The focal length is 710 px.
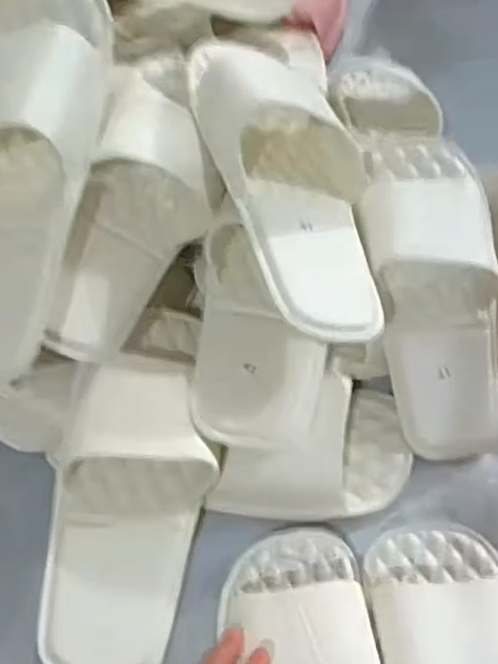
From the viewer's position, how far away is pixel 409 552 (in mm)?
468

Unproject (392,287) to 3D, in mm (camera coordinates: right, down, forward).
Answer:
(106, -30, 529)

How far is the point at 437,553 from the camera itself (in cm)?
46.4

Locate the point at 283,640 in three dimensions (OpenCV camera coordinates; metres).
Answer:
(0.021, 0.190, 0.412)

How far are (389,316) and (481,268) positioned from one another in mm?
73

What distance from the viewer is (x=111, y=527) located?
48.2 cm

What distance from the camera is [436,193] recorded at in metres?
0.543

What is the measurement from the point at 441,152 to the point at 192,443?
0.288 m

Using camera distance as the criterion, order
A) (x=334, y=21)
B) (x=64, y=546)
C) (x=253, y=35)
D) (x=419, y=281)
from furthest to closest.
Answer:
(x=334, y=21)
(x=253, y=35)
(x=419, y=281)
(x=64, y=546)

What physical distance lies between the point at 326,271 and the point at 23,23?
0.268 m

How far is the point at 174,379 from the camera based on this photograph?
19.56 inches

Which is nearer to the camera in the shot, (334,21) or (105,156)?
(105,156)

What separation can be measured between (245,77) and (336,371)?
20.7 cm

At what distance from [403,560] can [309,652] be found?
0.099 m

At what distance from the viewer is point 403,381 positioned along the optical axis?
517mm

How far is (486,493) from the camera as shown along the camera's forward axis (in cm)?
50.2

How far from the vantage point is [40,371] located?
526 millimetres

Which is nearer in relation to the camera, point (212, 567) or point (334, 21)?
point (212, 567)

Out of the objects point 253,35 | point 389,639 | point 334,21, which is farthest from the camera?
point 334,21

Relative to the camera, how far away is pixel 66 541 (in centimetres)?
47.3

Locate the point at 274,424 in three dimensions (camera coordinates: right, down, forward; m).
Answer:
(0.017, 0.063, 0.468)

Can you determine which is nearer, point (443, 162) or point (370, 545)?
point (370, 545)

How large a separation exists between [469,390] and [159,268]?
244 mm
